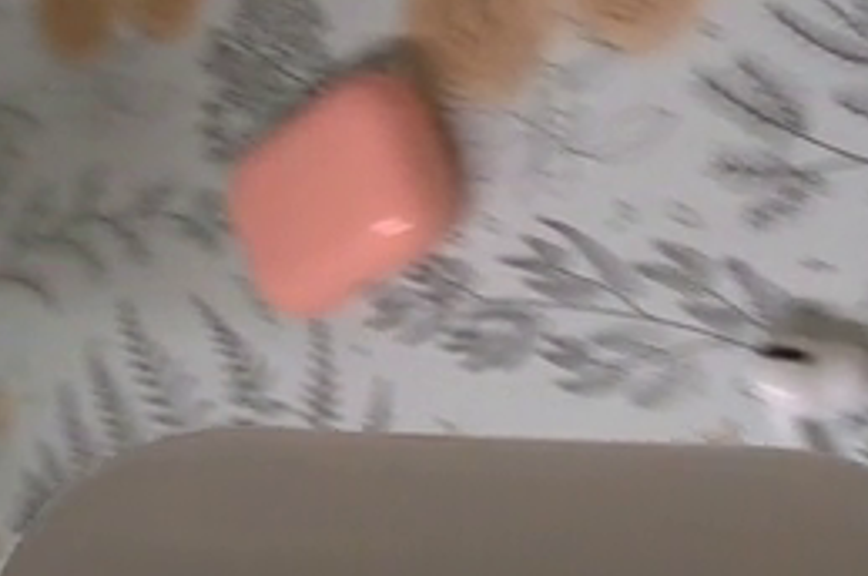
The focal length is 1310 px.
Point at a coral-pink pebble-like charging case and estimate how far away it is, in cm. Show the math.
Position in the image: (346, 195)
Opposite edges: (298, 115), (389, 271)
Size in pixels = √((389 − 298)² + (271 − 115)²) = 181 px
Real size ≈ 4.2 cm
Distance from the camera = focal length × real size / size in pixels = 1310 × 4.2 / 181 = 30.4 cm
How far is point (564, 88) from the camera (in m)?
0.28
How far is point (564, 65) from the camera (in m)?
0.28
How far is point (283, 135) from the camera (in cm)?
30.0
